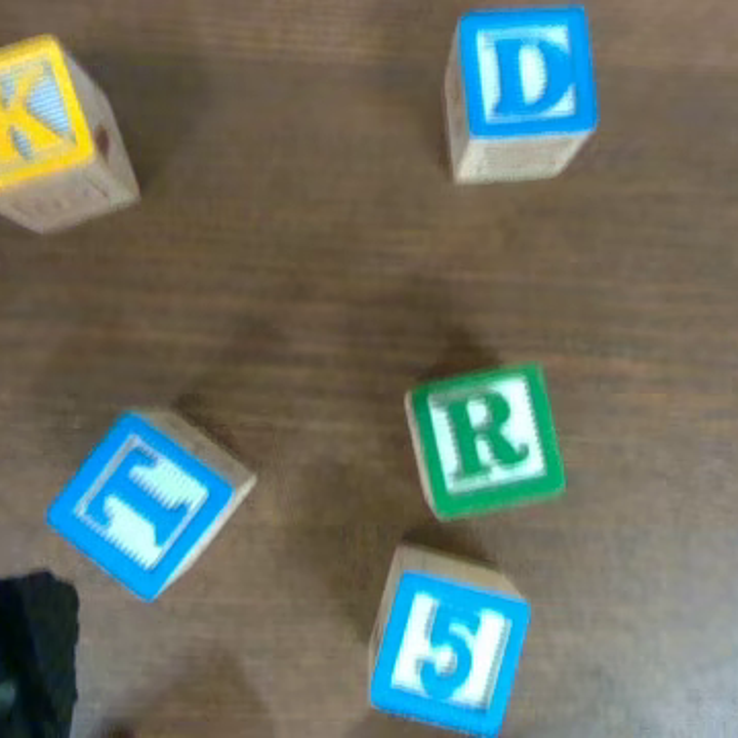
Q: If you cropped inward from the right edge of this photo, which would be cut off first, the yellow-faced cube near <37, 146> or the green-faced cube near <478, 413>?
A: The green-faced cube
Q: Where, right or left, would the blue-topped cube near <150, 499> be in a top-bottom flipped copy of the picture?
A: Left
Q: Which piece, right or left, would the yellow-faced cube near <37, 146> land in if the picture were sliced top to bottom at a point between the yellow-faced cube near <37, 146> and the green-faced cube near <478, 413>?
A: Left
Q: Counting pixel rows from the top of the image, which of the yellow-faced cube near <37, 146> or the green-faced cube near <478, 413> has the lower row index?
A: The yellow-faced cube
